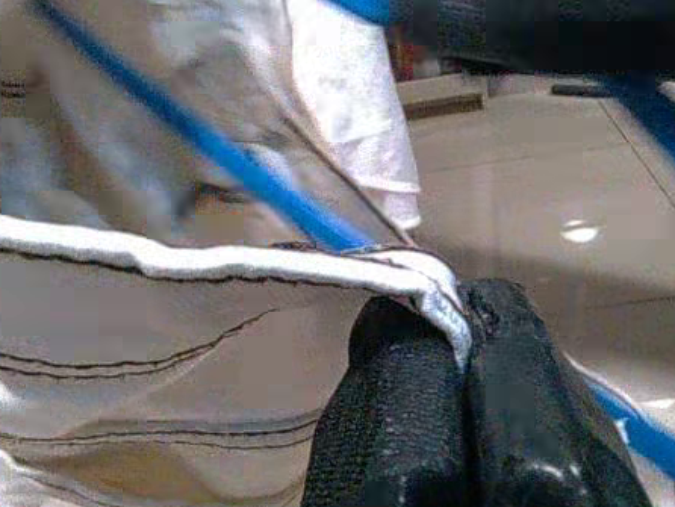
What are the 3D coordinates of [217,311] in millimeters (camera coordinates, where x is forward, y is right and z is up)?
(83, -16, -8)

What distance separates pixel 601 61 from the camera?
0.09m

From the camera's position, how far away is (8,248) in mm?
82

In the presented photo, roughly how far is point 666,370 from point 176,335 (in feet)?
3.24

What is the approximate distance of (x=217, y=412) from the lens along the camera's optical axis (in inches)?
4.75

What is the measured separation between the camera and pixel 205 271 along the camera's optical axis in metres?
0.07

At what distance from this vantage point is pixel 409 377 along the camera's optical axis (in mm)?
65

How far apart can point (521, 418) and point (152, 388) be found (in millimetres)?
75

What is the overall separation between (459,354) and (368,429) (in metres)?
0.01

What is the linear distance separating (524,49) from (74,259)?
0.248 feet

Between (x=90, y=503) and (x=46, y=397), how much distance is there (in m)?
0.06

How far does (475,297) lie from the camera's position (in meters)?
0.08

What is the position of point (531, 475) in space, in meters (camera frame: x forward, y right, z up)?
(0.054, 0.018, -0.021)

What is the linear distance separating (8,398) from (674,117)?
0.431 feet

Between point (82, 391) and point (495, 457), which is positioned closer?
point (495, 457)

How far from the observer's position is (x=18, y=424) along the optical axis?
4.92 inches

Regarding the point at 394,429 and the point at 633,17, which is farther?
the point at 633,17

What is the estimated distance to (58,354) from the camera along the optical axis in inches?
4.30

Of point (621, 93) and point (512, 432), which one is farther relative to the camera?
point (621, 93)

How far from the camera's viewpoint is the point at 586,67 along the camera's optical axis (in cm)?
9.6

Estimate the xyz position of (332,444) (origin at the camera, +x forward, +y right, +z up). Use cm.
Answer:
(6.2, -0.1, -2.0)
